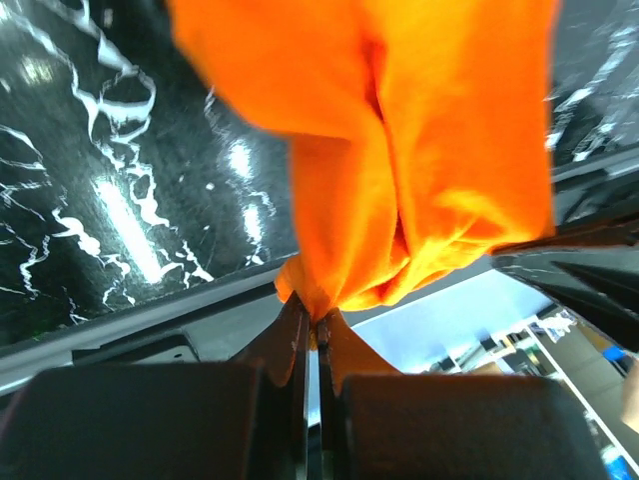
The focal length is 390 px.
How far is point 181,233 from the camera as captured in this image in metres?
0.209

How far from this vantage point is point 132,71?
136mm

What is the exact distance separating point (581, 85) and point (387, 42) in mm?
181

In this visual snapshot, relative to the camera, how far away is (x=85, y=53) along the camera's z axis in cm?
12.6

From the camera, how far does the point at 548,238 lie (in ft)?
0.641

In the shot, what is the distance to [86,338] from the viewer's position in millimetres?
250

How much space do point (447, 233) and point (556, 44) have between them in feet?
0.430

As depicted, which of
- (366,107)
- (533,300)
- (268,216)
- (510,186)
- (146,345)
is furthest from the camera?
(533,300)

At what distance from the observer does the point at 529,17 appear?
0.176 m

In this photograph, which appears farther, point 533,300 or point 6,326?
point 533,300

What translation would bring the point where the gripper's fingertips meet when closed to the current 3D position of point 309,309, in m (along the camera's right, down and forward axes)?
(-0.002, 0.001, -0.026)

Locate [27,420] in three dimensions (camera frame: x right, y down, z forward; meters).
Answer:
(-0.023, 0.014, 0.030)

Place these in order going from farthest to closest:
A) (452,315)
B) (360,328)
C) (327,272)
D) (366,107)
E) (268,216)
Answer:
(452,315)
(268,216)
(366,107)
(327,272)
(360,328)

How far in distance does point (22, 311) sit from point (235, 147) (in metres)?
0.146

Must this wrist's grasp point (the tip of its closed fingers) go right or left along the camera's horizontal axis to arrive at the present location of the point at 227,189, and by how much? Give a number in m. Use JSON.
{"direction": "left", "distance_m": 0.046}

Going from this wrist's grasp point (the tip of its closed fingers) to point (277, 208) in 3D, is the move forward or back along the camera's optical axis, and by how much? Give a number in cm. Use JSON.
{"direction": "forward", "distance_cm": 7.7}

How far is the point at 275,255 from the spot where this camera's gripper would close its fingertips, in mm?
118

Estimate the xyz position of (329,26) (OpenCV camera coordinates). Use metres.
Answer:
(0.003, -0.082, 0.146)

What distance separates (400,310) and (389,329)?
0.155 feet

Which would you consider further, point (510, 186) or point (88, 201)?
point (510, 186)

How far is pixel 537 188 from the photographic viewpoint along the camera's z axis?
0.195 metres

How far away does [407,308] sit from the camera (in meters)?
0.449

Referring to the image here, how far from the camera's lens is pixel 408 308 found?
45.1cm

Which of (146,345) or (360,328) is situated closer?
(360,328)

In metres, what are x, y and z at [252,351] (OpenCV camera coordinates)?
(-0.015, 0.024, 0.085)

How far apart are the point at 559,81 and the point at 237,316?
27.5 centimetres

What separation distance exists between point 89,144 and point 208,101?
0.160 feet
